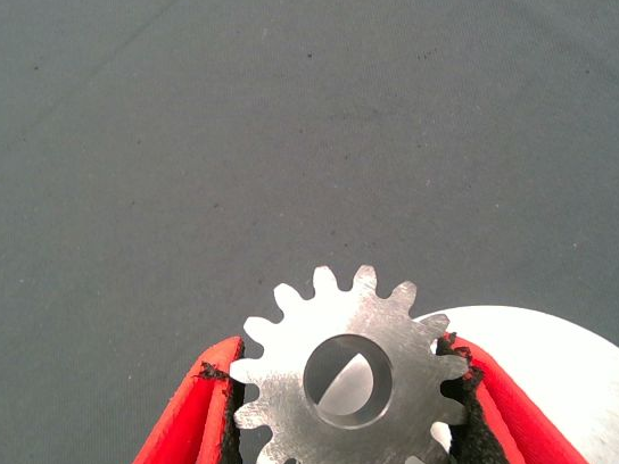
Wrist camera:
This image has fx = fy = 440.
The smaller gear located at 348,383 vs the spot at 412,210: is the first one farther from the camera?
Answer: no
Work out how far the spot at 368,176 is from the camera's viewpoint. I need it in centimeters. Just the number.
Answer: 18.3
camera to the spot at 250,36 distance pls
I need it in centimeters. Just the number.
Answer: 20.8
